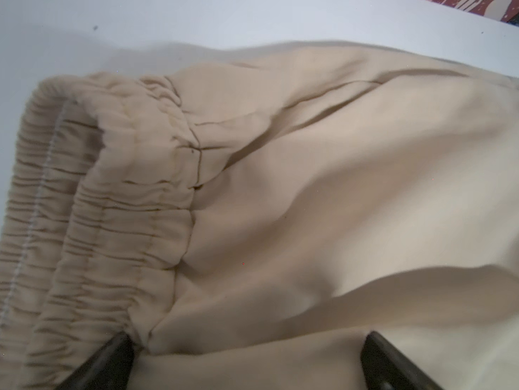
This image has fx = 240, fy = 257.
> how far is the hand from the gathered waistband at (92, 239) at the finger tips
(Unit: cm) Tell me briefly.
Approximately 6.8 centimetres.
